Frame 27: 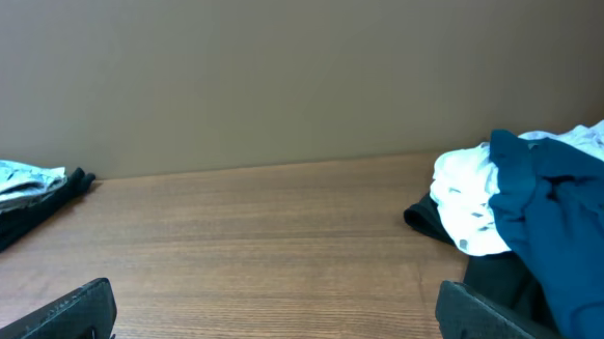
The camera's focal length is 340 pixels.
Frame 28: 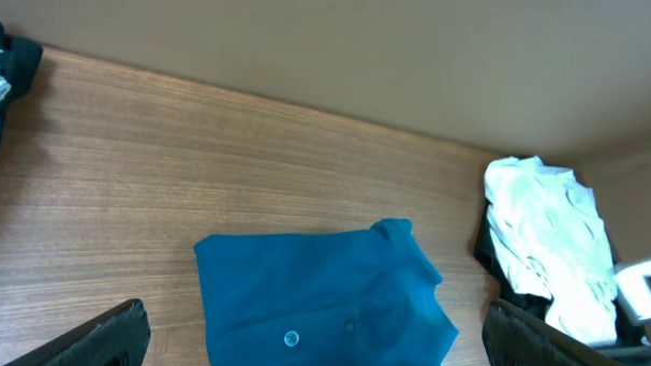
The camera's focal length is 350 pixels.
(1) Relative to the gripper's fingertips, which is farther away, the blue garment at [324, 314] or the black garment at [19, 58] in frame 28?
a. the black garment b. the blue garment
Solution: a
